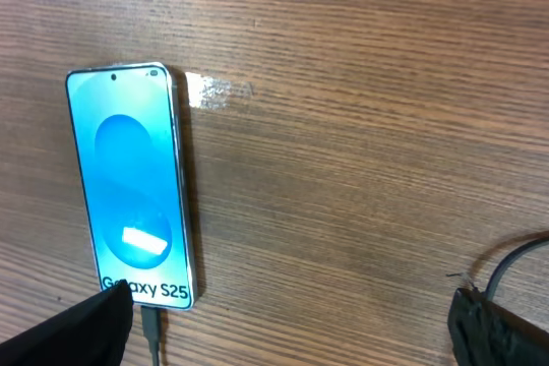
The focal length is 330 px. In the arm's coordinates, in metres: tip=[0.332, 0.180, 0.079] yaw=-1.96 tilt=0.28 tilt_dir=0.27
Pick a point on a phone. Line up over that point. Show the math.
Phone: pixel (122, 97)
Going straight down, the gripper lands at: (321, 212)
Error right in the picture ≈ -0.111 m
Error up in the picture ≈ 0.062 m
Picture right, in the arm's axes = (cos(yaw), sin(yaw)) = (cos(-1.96), sin(-1.96)) = (-0.379, -0.925)
Picture up, in the arm's axes = (-sin(yaw), cos(yaw)) = (0.925, -0.379)
Move = error right × picture right + error up × picture up = -0.111 × (-0.379, -0.925) + 0.062 × (0.925, -0.379) = (0.099, 0.079) m
New position = tip + move = (0.332, 0.180) + (0.099, 0.079) = (0.431, 0.259) m
Length of the move = √(0.099² + 0.079²) = 0.127 m
Lined up before moving (within 0.02 m)? 0.127 ≥ 0.02, so no
